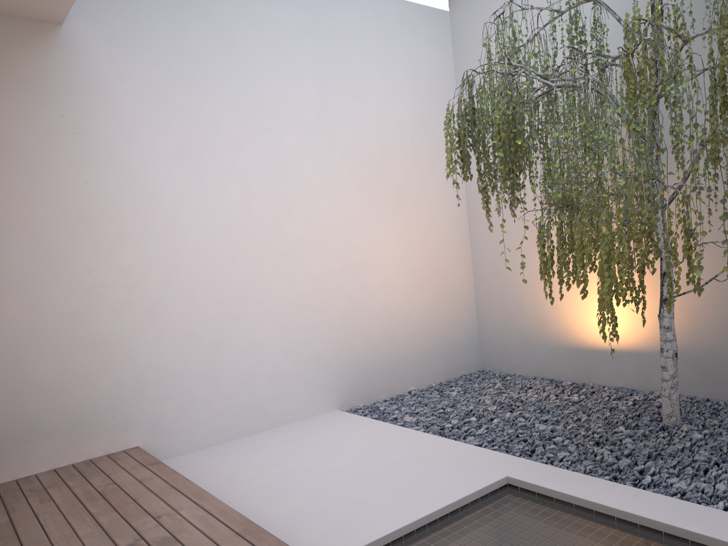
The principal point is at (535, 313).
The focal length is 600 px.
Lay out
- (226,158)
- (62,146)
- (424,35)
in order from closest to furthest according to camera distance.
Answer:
1. (62,146)
2. (226,158)
3. (424,35)

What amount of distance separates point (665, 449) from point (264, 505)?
2.05 meters

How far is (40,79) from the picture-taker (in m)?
3.27

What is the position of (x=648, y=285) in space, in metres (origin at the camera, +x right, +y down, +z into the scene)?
(0.82, -0.20, 4.24)

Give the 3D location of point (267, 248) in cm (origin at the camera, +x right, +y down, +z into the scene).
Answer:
(-186, -45, 418)

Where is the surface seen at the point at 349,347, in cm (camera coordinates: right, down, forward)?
(-142, 26, 466)

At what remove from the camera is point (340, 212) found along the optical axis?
4.57 m

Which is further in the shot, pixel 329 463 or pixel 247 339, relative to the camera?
pixel 247 339

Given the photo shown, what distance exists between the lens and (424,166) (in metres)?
5.11

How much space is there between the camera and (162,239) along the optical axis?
372 cm

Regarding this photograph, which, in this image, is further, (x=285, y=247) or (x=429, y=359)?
(x=429, y=359)

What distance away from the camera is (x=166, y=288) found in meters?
3.74

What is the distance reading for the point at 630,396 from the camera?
4.25m

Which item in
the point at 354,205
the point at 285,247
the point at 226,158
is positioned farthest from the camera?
the point at 354,205

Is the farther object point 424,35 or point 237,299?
point 424,35

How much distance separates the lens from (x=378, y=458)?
3413 mm

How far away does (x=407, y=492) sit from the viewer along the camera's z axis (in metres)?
2.90

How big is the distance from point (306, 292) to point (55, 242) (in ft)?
4.85

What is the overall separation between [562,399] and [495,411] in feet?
1.65

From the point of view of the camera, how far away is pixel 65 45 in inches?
132

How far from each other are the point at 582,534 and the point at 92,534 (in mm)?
2008

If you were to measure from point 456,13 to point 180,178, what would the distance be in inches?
107

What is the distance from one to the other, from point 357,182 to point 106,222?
1.69 meters
